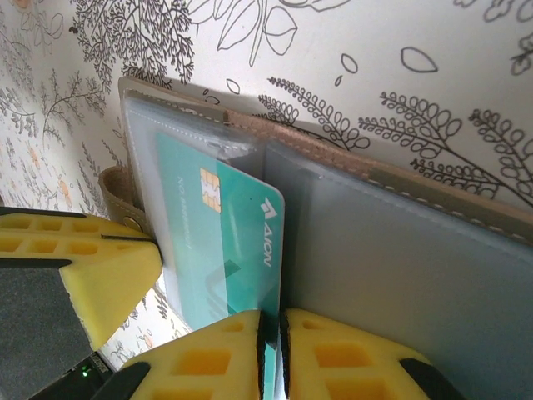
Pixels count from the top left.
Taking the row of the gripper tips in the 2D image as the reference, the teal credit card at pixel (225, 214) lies above it.
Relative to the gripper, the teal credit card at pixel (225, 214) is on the left.
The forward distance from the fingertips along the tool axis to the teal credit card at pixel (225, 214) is 0.010 m.
